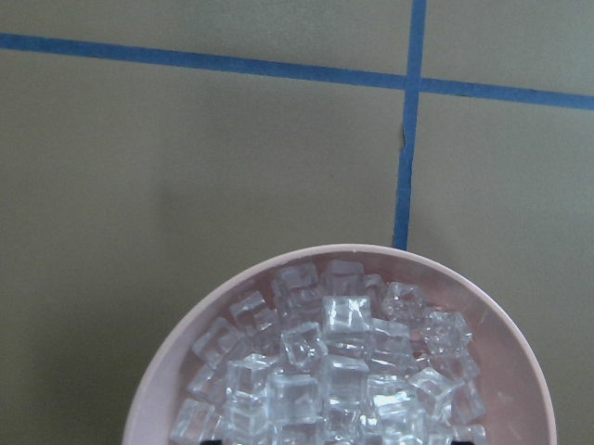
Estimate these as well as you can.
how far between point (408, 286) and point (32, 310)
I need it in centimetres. 23.7
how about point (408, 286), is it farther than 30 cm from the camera no
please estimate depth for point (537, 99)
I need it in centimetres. 30.7
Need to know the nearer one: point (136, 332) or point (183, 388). point (183, 388)
